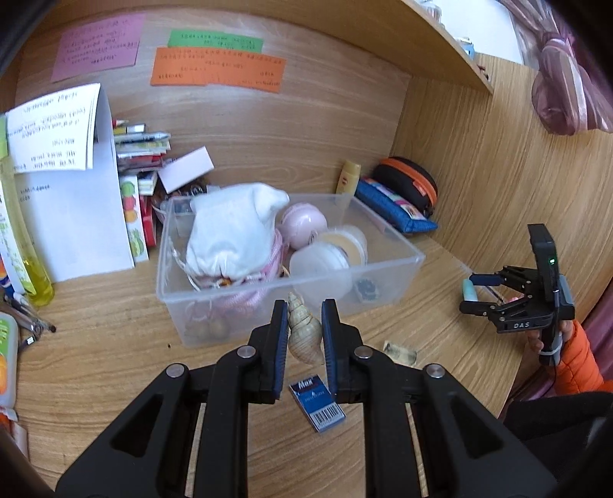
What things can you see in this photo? There is a clear plastic bin with items in it, a spiral seashell, a small blue and white item with a barcode, handwritten notes, a bottle of yellowish liquid, and black grippers.
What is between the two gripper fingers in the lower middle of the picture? It is a beige spiral seashell.
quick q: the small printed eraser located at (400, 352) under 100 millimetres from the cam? No.
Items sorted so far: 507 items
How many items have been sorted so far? 507 items
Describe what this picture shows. A black gripper holds a shell over a cluttered wooden desk with a clear plastic bin, while a person in an orange sleeve holds another black gripper on the right.
